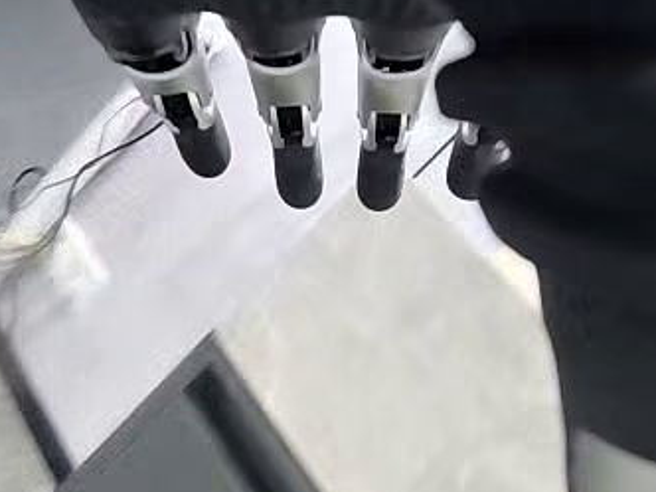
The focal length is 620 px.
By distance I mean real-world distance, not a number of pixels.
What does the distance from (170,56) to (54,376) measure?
38.78 inches

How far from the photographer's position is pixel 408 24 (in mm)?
82

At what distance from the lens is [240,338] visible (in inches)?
15.40

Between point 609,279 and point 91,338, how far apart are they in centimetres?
101.0

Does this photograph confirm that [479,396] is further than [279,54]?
Yes

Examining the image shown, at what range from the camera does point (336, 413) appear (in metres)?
0.344

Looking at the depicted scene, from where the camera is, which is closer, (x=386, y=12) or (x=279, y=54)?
(x=386, y=12)

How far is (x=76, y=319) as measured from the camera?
3.270 feet

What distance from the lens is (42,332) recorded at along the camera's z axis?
1006 millimetres

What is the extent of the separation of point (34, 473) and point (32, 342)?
20.7 centimetres

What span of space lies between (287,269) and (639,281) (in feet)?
1.097

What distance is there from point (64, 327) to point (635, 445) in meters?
1.041

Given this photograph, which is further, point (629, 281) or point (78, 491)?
point (78, 491)

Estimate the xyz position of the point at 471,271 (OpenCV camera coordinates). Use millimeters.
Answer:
(78, 14, 333)

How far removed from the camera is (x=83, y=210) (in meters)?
1.043

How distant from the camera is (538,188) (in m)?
0.068

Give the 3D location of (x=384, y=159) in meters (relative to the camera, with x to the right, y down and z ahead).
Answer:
(0.014, -0.022, 0.159)

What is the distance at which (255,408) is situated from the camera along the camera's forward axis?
36.6 centimetres

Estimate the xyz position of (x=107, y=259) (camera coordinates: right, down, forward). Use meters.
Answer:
(-0.354, 0.024, 1.003)

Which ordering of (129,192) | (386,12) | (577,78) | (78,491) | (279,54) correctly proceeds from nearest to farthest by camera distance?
(577,78) < (386,12) < (279,54) < (78,491) < (129,192)

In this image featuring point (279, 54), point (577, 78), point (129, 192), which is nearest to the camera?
point (577, 78)

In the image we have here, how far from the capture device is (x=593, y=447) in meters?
0.079

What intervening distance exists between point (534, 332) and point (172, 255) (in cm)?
73.8
